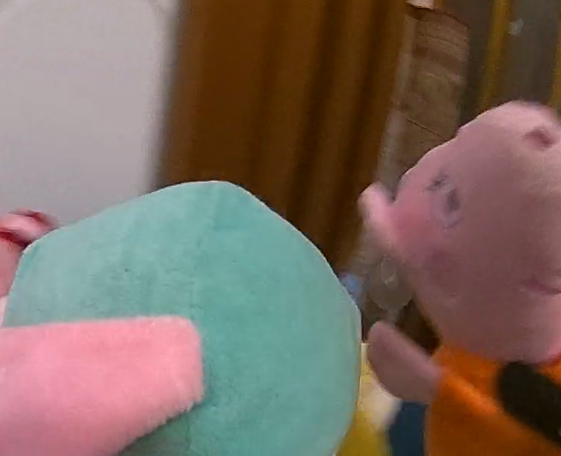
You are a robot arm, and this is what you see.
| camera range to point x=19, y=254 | 12.4 inches. |
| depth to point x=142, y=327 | 3.1 inches. |
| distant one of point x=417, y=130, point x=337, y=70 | Point x=417, y=130. |
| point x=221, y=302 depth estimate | 3.4 inches. |
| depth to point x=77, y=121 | 25.3 inches. |
